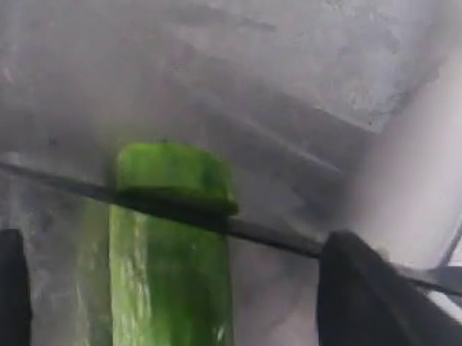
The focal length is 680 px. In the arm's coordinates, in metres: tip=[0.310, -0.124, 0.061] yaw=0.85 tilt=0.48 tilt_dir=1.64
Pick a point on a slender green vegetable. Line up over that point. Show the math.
Slender green vegetable: pixel (170, 323)
Going straight down, the gripper lands at: (174, 277)
Gap right in the picture ≈ 0.000 m
Gap up in the picture ≈ -0.007 m
Picture right, in the arm's axes = (cos(yaw), sin(yaw)) = (cos(0.85), sin(0.85)) = (0.660, 0.751)
Picture up, in the arm's axes = (-sin(yaw), cos(yaw)) = (-0.751, 0.660)
Move = gap right × picture right + gap up × picture up = 0.000 × (0.660, 0.751) + (-0.007) × (-0.751, 0.660) = (0.005, -0.005) m
Target = tip + move = (0.310, -0.124) + (0.005, -0.005) = (0.315, -0.129) m
Length of the move = √(0.005² + (-0.005)²) = 0.007 m
Lined up to begin with (within 0.02 m)? 0.007 < 0.02, so yes
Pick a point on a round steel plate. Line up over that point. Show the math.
Round steel plate: pixel (417, 6)
Going straight down, the gripper lands at: (174, 277)
Gap right in the picture ≈ 0.082 m
Gap up in the picture ≈ 0.056 m
Picture right, in the arm's axes = (cos(yaw), sin(yaw)) = (cos(0.85), sin(0.85)) = (0.660, 0.751)
Picture up, in the arm's axes = (-sin(yaw), cos(yaw)) = (-0.751, 0.660)
Move = gap right × picture right + gap up × picture up = 0.082 × (0.660, 0.751) + 0.056 × (-0.751, 0.660) = (0.012, 0.099) m
Target = tip + move = (0.310, -0.124) + (0.012, 0.099) = (0.322, -0.025) m
Length of the move = √(0.012² + 0.099²) = 0.100 m
Lined up to begin with (within 0.02 m)? 0.100 ≥ 0.02, so no
